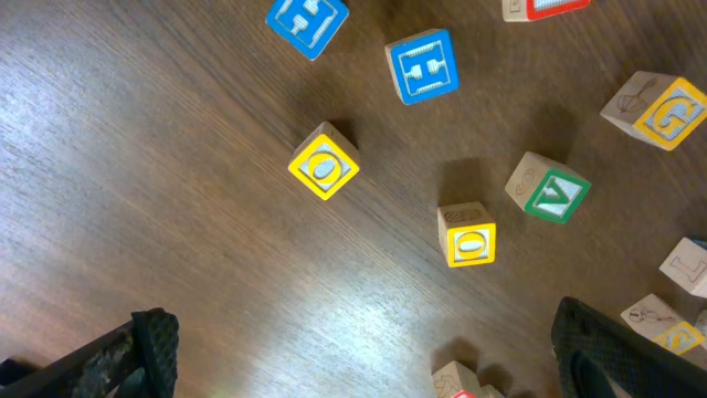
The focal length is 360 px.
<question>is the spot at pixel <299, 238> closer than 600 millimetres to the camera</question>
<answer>Yes.</answer>
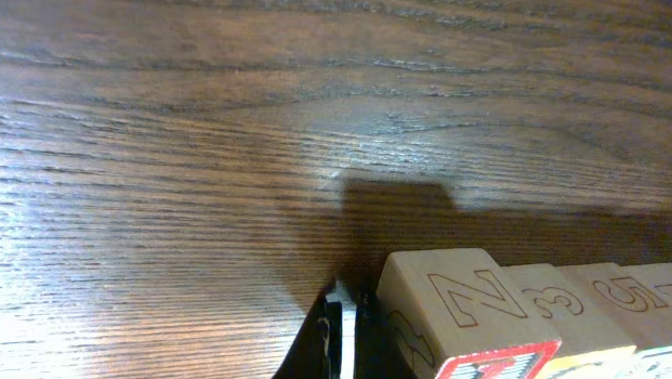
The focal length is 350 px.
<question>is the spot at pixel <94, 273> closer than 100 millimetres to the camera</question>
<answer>Yes.</answer>
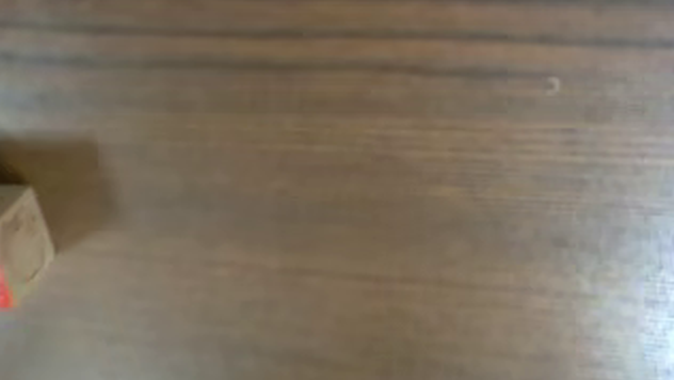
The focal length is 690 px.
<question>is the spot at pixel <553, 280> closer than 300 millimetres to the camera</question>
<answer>Yes.</answer>
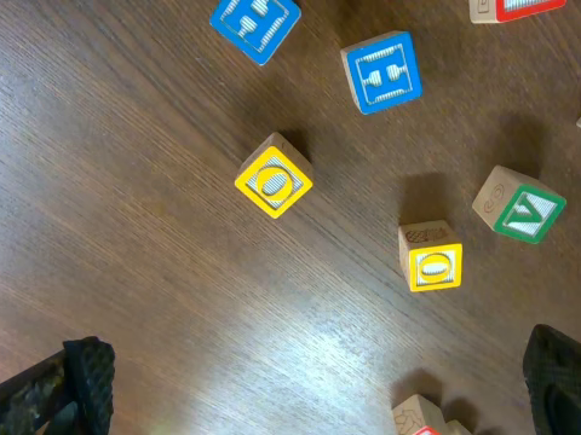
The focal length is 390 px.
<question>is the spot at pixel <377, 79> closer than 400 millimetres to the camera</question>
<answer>Yes.</answer>
